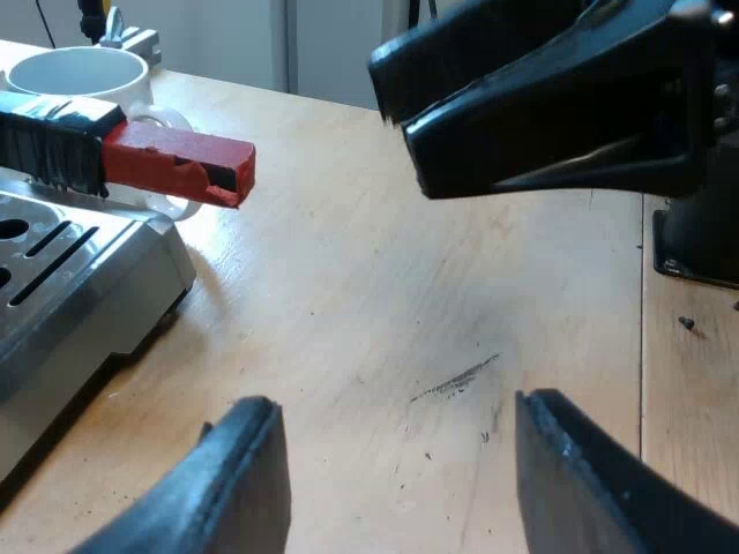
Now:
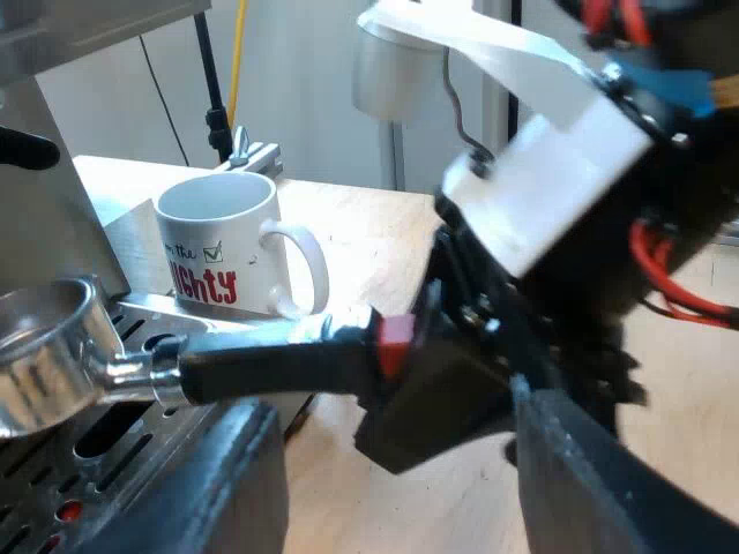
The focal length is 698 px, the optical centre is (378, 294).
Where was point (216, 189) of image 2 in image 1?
[79, 63]
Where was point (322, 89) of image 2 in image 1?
out of view
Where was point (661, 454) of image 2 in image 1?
[529, 362]
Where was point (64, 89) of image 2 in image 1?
out of view
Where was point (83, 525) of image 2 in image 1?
out of view
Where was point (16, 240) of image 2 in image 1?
out of view
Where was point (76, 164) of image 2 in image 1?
out of view
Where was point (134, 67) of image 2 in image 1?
out of view
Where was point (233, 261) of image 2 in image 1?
hidden
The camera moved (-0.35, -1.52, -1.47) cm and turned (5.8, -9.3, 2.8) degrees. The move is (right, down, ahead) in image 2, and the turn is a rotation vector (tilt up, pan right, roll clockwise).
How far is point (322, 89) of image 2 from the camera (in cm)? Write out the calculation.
Match in image 1: out of view, so can't triangulate
Depth by eye ≈ 121.1 cm
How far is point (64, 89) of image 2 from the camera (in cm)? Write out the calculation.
Match in image 1: out of view, so can't triangulate
Depth by eye ≈ 143.7 cm
